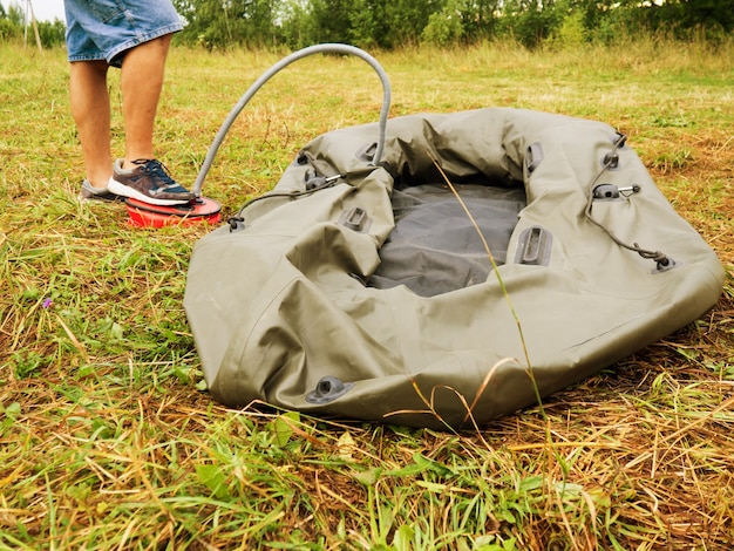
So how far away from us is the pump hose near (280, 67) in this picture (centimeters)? about 240.8 cm
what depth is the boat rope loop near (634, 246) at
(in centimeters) about 198.6 cm
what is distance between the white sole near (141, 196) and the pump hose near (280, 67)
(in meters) about 0.630 m
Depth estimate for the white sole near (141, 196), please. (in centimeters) about 258.2 cm
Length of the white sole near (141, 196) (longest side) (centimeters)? about 27.9 cm
